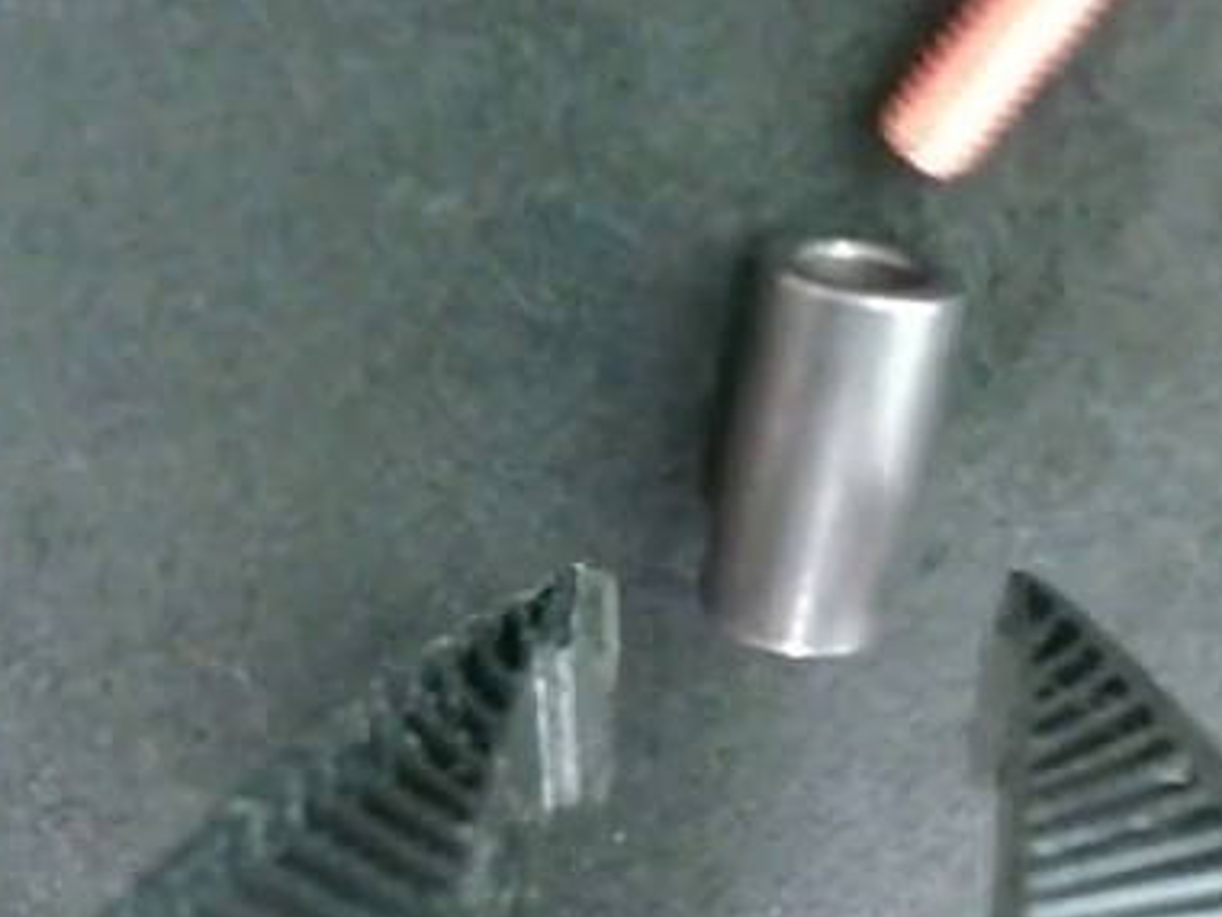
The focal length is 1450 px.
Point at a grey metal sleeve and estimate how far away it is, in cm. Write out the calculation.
Location: (831, 442)
Edge pixels: (776, 651), (869, 240)
Size in the image = √((869 − 776)² + (651 − 240)²) = 421 px
Actual size ≈ 3.8 cm
Depth = focal length × actual size / size in the image = 1450 × 3.8 / 421 = 13.1 cm
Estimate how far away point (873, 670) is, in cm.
15.1
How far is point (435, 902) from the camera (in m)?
0.091
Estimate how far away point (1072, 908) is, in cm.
8.9
